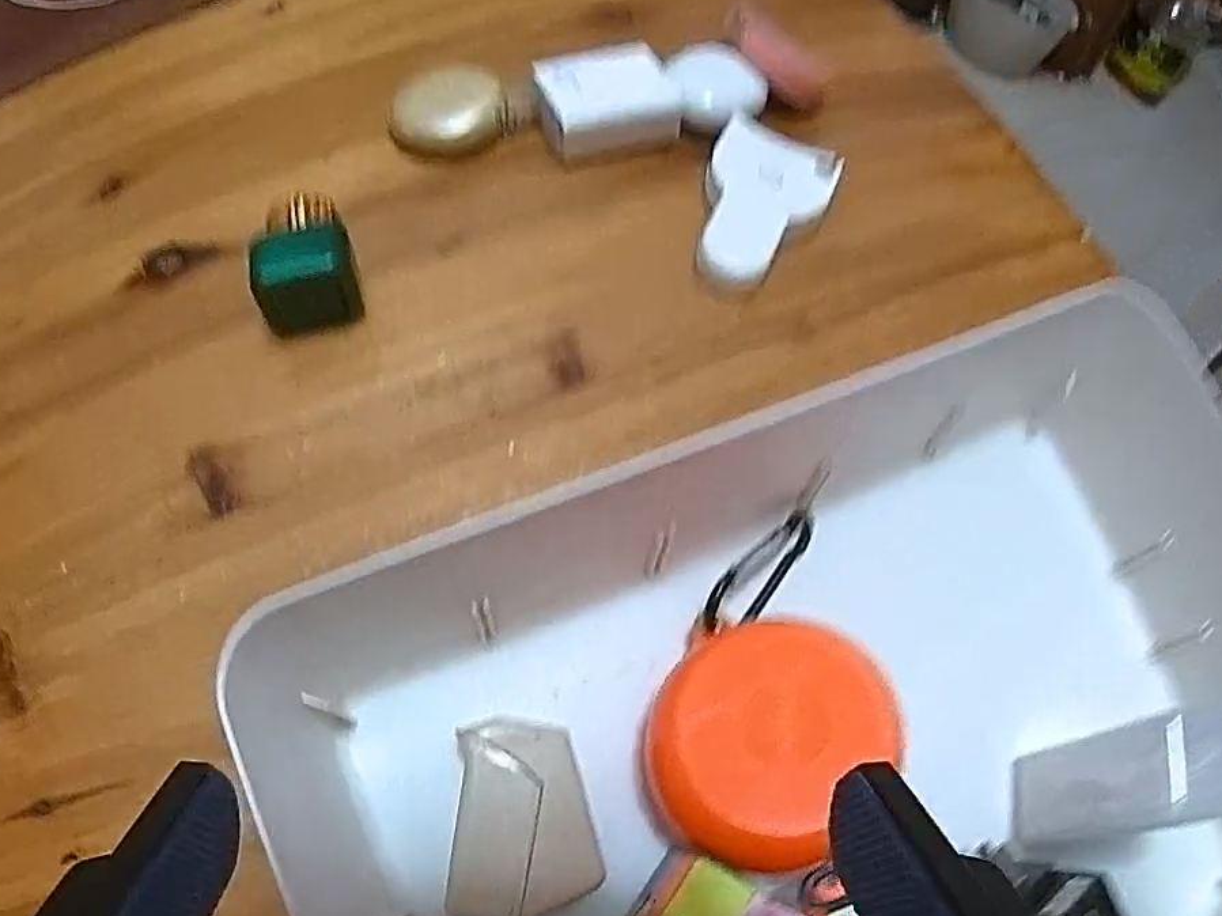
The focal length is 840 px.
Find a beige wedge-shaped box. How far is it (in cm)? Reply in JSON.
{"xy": [515, 837], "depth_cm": 22.5}
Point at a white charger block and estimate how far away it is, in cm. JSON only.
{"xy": [604, 101], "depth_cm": 31.1}
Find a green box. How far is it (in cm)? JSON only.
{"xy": [306, 271], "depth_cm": 27.4}
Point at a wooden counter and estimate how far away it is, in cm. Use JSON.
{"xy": [48, 484], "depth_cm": 28.9}
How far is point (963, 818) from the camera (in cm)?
24.5
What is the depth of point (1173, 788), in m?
0.167
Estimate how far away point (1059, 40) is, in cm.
109.7
